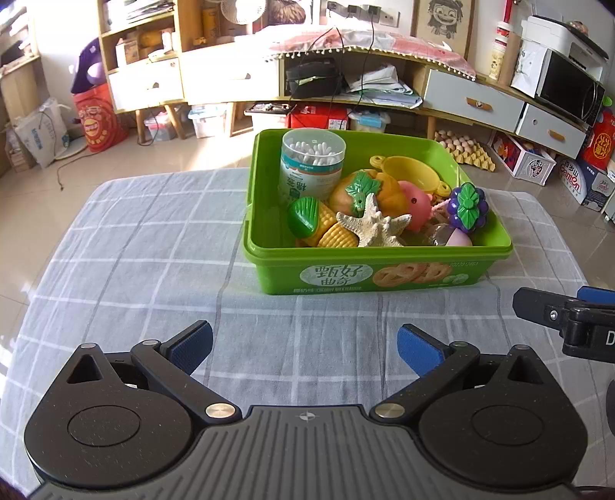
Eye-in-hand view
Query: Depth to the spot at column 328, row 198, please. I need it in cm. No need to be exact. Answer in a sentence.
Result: Along the camera's viewing axis, the spot at column 328, row 198 is 30cm out.
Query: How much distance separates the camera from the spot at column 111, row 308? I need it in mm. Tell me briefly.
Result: The spot at column 111, row 308 sits 244mm from the camera.
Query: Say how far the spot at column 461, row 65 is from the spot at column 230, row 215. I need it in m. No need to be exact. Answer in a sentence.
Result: The 3D distance between the spot at column 461, row 65 and the spot at column 230, row 215 comes to 1.10m.
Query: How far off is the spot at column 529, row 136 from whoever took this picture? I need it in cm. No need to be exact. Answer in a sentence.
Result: In this image, the depth of the spot at column 529, row 136 is roughly 94cm.
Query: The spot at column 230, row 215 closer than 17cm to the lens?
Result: no
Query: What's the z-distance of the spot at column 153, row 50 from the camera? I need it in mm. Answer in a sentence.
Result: The spot at column 153, row 50 has a depth from the camera of 876mm.
